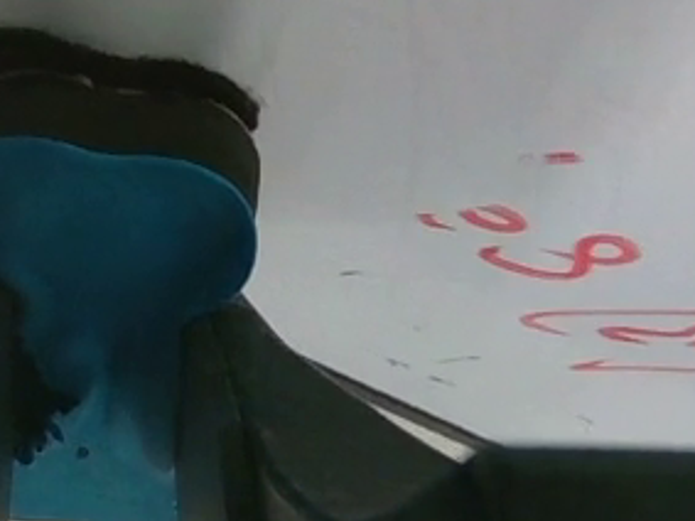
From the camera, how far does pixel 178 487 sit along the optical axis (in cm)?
13.4

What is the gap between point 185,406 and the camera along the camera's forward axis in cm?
12.3

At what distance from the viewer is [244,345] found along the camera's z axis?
10.7 centimetres

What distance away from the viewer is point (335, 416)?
0.297 feet

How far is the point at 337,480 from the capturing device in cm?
7.5

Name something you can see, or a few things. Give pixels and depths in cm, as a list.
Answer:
- gripped blue eraser [89, 215]: 11.2 cm

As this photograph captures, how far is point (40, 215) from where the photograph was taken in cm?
11.1
